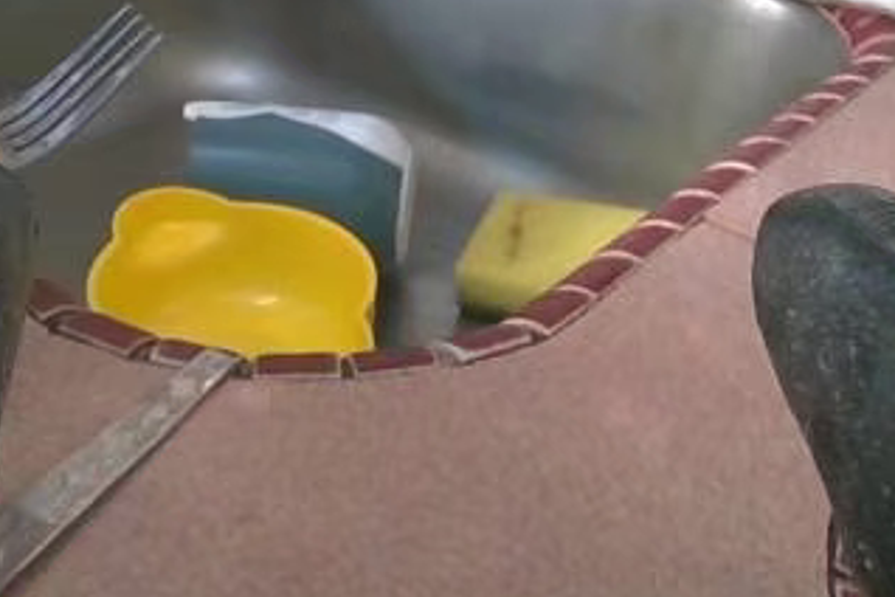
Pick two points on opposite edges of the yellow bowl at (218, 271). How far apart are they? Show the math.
Actual size ≈ 10.6 cm
Edges: (102, 251), (373, 300)
Apparent size = √((373 − 102)² + (300 − 251)²) = 275 px
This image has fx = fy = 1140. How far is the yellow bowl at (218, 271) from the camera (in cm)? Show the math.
Distance = focal length × actual size ÷ apparent size = 1140 × 10.6 ÷ 275 = 43.9 cm
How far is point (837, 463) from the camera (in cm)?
8.5
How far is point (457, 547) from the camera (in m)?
0.19
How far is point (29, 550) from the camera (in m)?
0.18
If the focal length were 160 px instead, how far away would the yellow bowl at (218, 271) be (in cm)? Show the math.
Distance = focal length × actual size ÷ apparent size = 160 × 10.6 ÷ 275 = 6.2 cm
